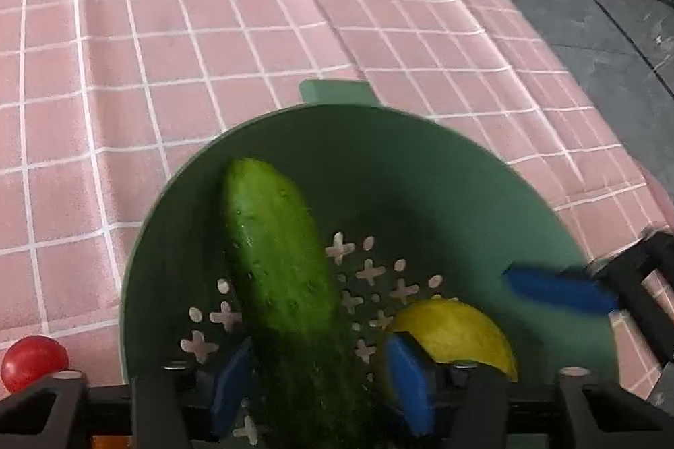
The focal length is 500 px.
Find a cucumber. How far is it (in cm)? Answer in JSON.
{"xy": [315, 404], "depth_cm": 16.8}
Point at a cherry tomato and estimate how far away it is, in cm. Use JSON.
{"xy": [31, 358], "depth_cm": 16.7}
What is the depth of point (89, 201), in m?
0.231
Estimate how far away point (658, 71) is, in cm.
165.9
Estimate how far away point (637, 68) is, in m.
1.570
